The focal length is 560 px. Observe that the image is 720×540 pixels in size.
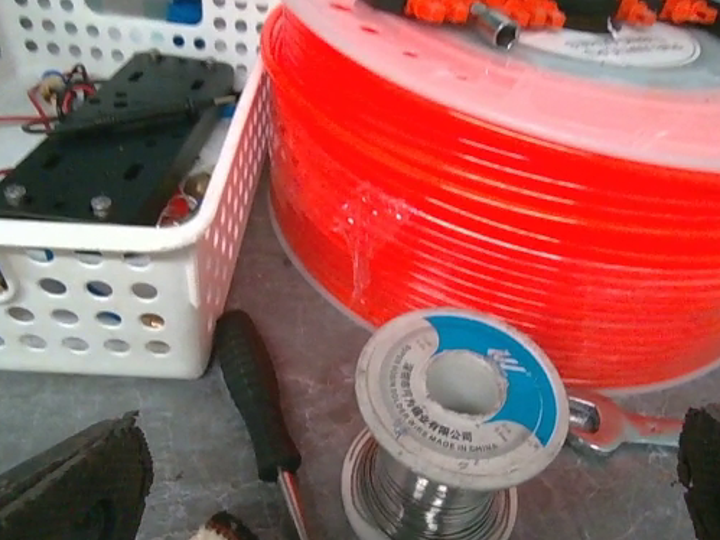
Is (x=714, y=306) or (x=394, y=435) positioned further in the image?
(x=714, y=306)

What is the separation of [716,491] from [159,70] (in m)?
0.395

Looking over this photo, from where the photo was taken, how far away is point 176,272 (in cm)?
18.6

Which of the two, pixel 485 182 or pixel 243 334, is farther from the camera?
pixel 243 334

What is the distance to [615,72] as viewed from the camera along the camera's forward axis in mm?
222

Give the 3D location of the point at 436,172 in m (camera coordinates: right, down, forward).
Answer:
(0.027, -0.035, 0.197)

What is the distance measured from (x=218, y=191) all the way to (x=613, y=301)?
151 millimetres

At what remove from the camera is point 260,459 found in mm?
201

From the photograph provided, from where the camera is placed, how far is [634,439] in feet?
0.743

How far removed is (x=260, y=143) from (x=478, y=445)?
206mm

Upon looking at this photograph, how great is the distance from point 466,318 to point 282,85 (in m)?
0.130

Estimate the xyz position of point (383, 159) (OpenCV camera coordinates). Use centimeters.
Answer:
(0.9, -4.1, 20.8)

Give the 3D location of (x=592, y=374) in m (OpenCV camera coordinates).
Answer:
(0.101, 0.046, 0.240)

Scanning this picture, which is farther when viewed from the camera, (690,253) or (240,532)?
(690,253)

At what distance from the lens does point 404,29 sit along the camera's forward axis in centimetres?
22.5

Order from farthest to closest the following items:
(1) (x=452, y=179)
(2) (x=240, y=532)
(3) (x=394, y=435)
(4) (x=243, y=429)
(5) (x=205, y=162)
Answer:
(5) (x=205, y=162)
(4) (x=243, y=429)
(1) (x=452, y=179)
(2) (x=240, y=532)
(3) (x=394, y=435)

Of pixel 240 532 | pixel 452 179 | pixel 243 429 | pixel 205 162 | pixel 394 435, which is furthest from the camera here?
pixel 205 162

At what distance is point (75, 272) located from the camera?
185 mm

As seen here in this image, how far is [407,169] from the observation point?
20.3 cm

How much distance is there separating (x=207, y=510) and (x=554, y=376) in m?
0.124

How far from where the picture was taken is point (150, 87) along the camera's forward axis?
0.363 metres

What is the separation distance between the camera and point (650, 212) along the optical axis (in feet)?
0.597

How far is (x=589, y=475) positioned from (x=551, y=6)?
0.673ft
